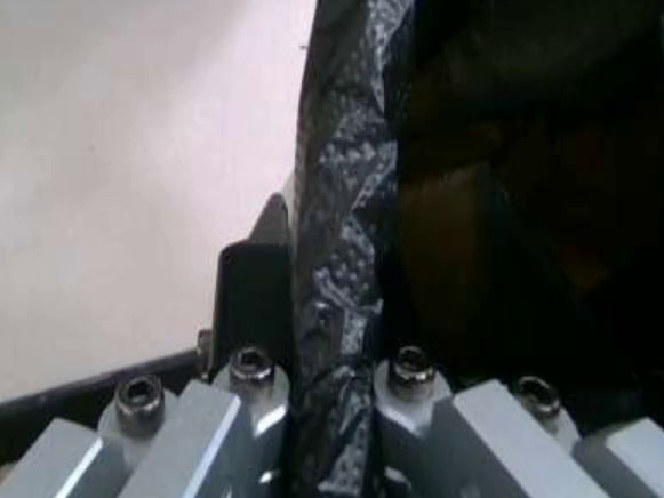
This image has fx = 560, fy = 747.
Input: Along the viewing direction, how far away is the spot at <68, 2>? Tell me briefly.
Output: The camera is 333 millimeters from the spot at <68, 2>.
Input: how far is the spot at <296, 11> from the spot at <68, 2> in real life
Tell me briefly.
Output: About 175 millimeters, straight-line.
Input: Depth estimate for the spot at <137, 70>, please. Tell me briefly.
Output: About 382 millimeters.
